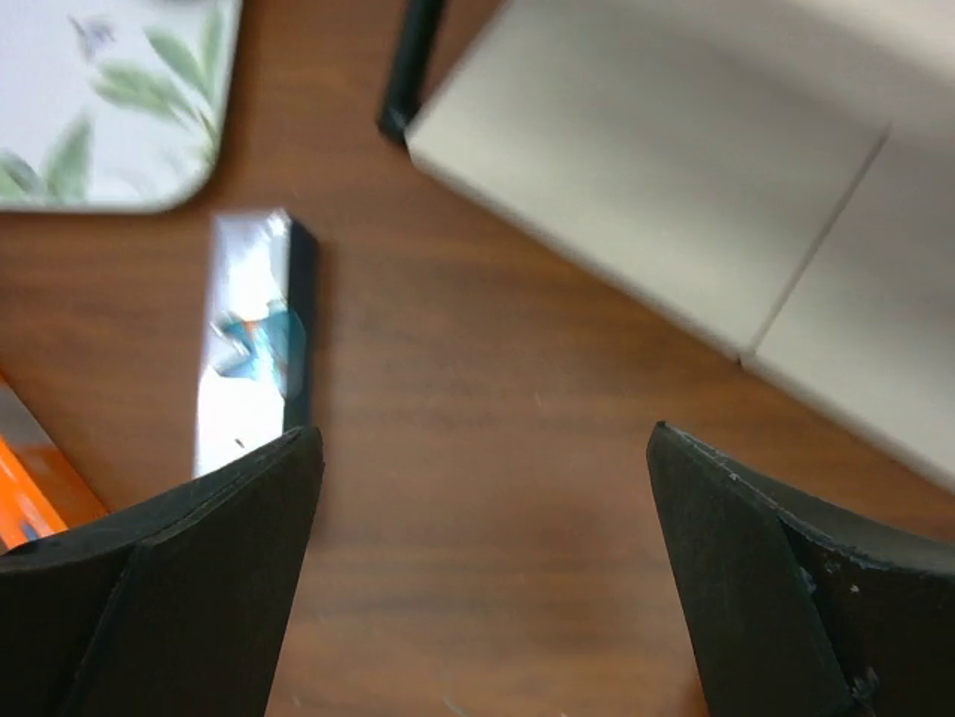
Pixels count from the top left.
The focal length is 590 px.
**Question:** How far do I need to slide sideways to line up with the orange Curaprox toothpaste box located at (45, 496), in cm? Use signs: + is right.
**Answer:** -24.8

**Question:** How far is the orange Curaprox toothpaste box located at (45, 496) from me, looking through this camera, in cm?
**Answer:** 32.5

